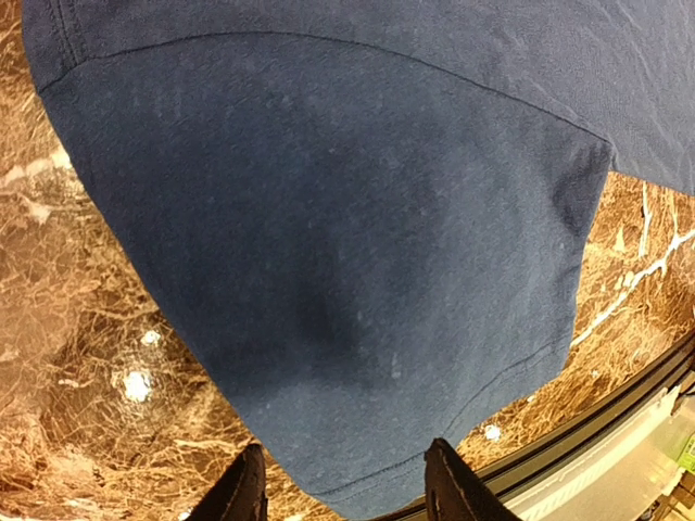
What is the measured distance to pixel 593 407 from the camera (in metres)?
0.217

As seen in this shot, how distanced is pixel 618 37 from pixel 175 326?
0.867 feet

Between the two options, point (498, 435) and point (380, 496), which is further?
point (498, 435)

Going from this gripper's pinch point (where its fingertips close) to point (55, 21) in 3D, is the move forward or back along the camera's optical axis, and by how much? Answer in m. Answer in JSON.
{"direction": "back", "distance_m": 0.022}

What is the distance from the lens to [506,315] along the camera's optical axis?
0.508 feet

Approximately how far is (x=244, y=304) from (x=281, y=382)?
3.3cm

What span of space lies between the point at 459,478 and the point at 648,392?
348mm

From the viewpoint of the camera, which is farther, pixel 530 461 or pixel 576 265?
pixel 530 461

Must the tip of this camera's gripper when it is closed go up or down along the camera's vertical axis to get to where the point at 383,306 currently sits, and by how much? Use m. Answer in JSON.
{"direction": "up", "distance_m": 0.038}

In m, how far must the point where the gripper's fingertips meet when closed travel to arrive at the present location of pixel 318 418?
0.044

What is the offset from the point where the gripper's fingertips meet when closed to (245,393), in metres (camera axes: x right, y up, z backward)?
(-0.035, 0.007, -0.033)

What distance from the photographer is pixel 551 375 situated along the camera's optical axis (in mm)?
171

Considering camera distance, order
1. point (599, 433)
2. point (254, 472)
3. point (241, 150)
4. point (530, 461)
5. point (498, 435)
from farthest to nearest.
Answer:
1. point (599, 433)
2. point (530, 461)
3. point (498, 435)
4. point (241, 150)
5. point (254, 472)

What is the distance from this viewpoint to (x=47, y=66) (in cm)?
7.5

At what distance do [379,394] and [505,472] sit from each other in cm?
14.1

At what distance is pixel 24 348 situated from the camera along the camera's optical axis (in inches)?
3.81

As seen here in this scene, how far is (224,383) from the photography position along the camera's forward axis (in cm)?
12.2

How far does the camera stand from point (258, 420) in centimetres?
12.9

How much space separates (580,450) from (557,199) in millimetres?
218

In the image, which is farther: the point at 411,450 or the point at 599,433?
the point at 599,433

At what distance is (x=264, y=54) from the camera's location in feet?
0.328

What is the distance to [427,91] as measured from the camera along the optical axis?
12.0 cm

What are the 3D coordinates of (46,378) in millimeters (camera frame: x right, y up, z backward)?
(-106, -42, -102)

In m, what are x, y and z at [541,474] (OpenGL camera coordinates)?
(0.150, -0.157, -0.216)

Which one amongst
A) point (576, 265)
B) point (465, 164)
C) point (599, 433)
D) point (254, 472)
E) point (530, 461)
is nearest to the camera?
point (254, 472)

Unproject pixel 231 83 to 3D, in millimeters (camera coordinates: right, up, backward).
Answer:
(-32, 54, -100)

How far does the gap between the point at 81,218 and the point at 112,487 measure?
0.114 metres
